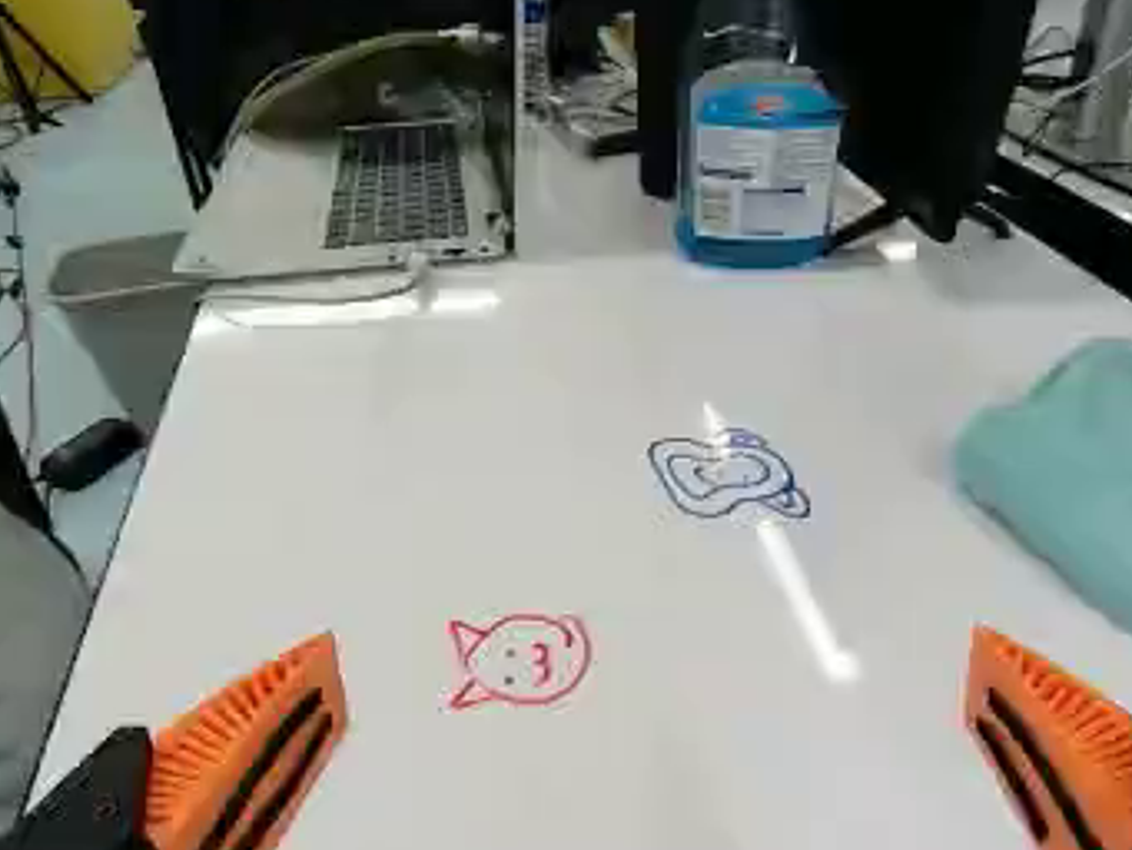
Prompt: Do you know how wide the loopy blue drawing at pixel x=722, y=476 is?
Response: 66 millimeters

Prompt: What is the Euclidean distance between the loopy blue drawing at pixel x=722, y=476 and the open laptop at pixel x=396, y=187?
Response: My estimate is 413 millimeters.

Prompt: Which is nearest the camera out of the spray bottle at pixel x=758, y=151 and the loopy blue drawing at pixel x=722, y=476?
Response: It's the loopy blue drawing.

